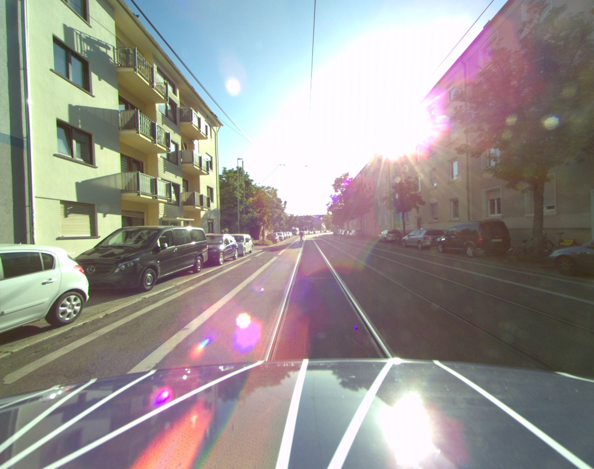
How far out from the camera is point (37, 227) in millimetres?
8078

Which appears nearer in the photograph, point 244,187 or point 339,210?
point 244,187

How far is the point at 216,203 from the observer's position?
23213mm

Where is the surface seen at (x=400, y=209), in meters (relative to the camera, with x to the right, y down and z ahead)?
(9.52, -2.27, 22.85)

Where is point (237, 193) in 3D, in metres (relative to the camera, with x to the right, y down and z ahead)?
(-7.01, -4.83, 30.29)

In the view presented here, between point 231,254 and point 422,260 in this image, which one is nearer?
point 422,260

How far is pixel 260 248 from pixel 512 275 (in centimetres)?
2027

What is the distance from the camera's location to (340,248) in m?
21.3

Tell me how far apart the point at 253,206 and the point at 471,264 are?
23.6 m

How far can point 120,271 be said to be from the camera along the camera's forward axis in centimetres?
670

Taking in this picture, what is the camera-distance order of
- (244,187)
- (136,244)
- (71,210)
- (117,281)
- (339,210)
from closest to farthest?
(117,281) → (136,244) → (71,210) → (244,187) → (339,210)

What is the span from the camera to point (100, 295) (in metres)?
6.48

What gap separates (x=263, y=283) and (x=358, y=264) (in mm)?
5114

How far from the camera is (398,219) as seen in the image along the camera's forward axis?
33.2 meters

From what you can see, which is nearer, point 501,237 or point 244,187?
point 501,237

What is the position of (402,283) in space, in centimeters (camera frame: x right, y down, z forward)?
(322, 149, 760)

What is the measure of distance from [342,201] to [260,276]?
45.0m

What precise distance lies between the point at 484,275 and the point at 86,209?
1469 centimetres

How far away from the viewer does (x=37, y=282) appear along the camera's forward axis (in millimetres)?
4306

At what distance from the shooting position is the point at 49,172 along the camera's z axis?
844 centimetres

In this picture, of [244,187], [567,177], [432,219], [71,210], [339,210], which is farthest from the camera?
[339,210]

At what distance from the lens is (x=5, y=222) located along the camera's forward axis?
7.06 metres

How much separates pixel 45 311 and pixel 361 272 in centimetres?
867
